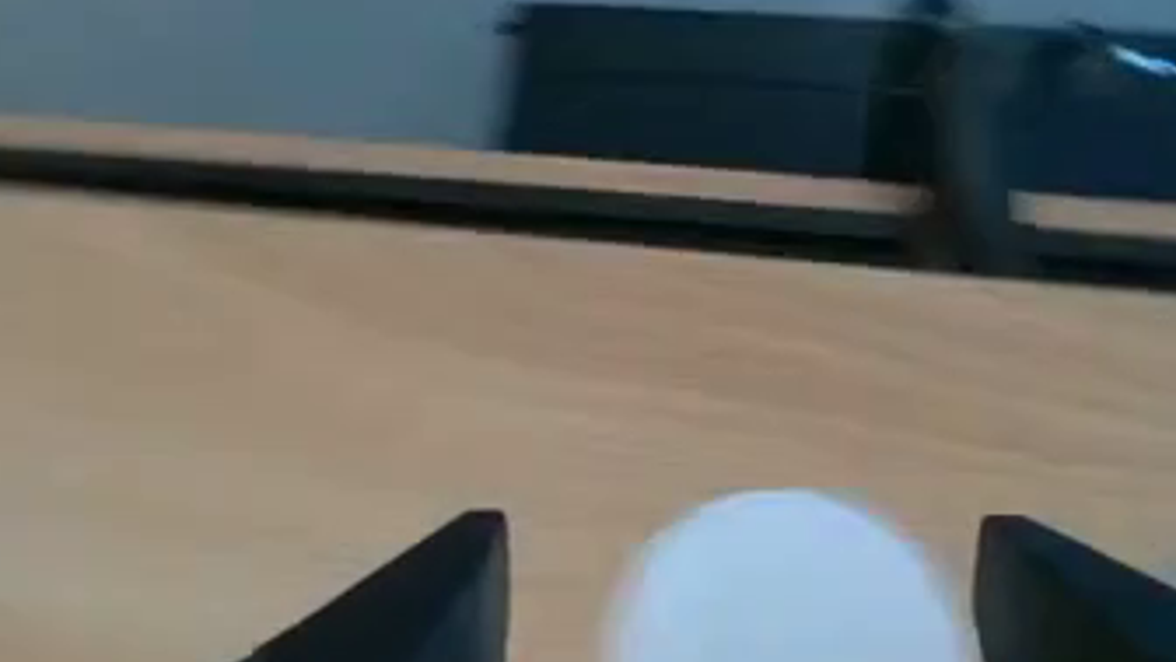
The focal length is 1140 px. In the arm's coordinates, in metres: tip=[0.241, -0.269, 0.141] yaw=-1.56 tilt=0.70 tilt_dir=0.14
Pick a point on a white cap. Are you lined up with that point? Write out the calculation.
White cap: pixel (789, 653)
Going straight down, the gripper lands at: (759, 623)
Gap right in the picture ≈ 0.004 m
Gap up in the picture ≈ -0.004 m
Picture right, in the arm's axes = (cos(yaw), sin(yaw)) = (cos(-1.56), sin(-1.56)) = (0.011, -1.000)
Picture up, in the arm's axes = (-sin(yaw), cos(yaw)) = (1.000, 0.011)
Move = gap right * picture right + gap up * picture up = 0.004 * (0.011, -1.000) + (-0.004) * (1.000, 0.011) = (-0.004, -0.004) m
Goal = tip + move = (0.241, -0.269) + (-0.004, -0.004) = (0.237, -0.273) m
Length of the move = sqrt((-0.004)^2 + (-0.004)^2) = 0.006 m
Lined up (within 0.02 m)? 0.006 < 0.02, so yes
